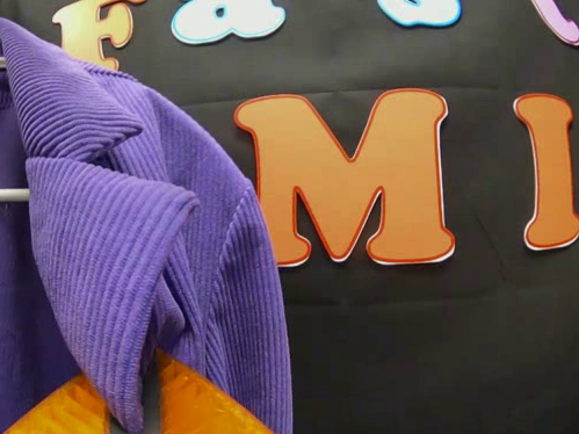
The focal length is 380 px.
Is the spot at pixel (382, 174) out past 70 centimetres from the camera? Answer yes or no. no
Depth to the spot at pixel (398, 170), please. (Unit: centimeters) 49.7 centimetres
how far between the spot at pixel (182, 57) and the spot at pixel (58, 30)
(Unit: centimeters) 30.0 centimetres
